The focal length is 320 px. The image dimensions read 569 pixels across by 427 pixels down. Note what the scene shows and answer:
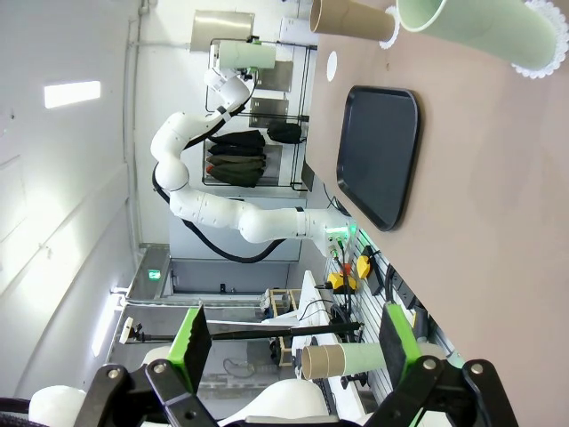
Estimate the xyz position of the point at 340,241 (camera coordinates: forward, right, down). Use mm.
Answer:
(1101, 190, 71)

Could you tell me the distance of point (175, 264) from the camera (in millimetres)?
4926

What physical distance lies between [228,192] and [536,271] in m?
4.28

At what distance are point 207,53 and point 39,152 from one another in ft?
8.57

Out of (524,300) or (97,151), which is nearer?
(524,300)

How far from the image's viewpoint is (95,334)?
9.629 ft

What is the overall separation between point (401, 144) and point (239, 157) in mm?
3694

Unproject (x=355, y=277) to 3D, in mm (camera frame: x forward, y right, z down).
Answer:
(1073, 240, 195)

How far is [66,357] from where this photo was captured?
87.99 inches

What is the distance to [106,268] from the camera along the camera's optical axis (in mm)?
3370

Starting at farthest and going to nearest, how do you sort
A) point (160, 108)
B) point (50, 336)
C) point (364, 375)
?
point (160, 108), point (50, 336), point (364, 375)

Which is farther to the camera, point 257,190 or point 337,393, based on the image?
point 257,190

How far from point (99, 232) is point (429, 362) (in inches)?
141.42

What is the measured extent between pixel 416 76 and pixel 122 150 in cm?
395.9

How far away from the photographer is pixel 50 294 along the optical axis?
2.01 metres

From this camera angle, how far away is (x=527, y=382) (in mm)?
238

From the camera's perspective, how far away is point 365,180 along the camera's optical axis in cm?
68.7

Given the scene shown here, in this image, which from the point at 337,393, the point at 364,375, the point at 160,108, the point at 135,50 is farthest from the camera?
the point at 160,108

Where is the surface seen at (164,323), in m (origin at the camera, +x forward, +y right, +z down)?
(3.667, -1.518, 1.276)

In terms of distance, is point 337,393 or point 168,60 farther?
point 168,60

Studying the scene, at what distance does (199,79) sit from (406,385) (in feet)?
14.21

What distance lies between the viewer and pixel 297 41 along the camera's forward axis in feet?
12.03

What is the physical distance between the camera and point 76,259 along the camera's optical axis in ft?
8.26
